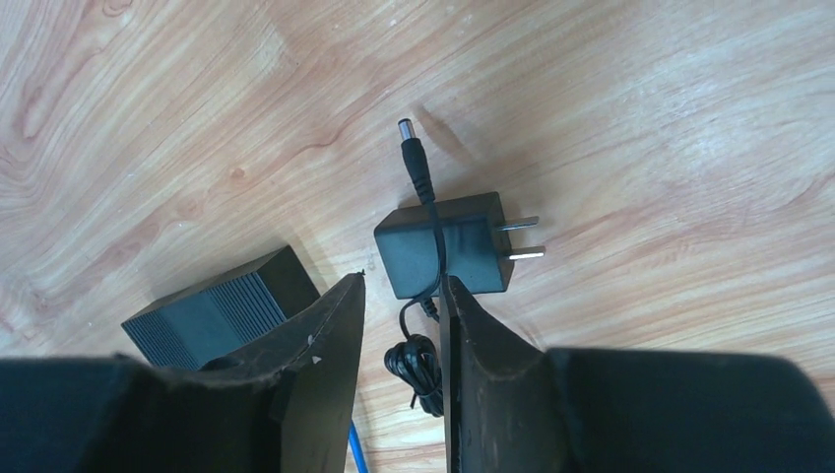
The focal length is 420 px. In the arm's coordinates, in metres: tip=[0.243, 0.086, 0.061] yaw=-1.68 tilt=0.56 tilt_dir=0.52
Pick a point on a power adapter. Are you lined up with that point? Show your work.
Power adapter: pixel (443, 258)
Spot straight below the gripper: (417, 258)
Gap right in the image ≈ 0.011 m
Gap up in the image ≈ 0.003 m
Image right, in the arm's axes = (cos(yaw), sin(yaw)) = (cos(-1.68), sin(-1.68)) = (-0.109, -0.994)
Image up, in the arm's axes = (-sin(yaw), cos(yaw)) = (0.994, -0.109)
Move = gap right × image right + gap up × image up = 0.011 × (-0.109, -0.994) + 0.003 × (0.994, -0.109) = (0.002, -0.011) m
Goal = tip + move = (0.243, 0.086) + (0.002, -0.011) = (0.245, 0.075) m
Length of the move = √(0.002² + (-0.011)²) = 0.011 m
Lined up (within 0.02 m)? 0.011 < 0.02, so yes
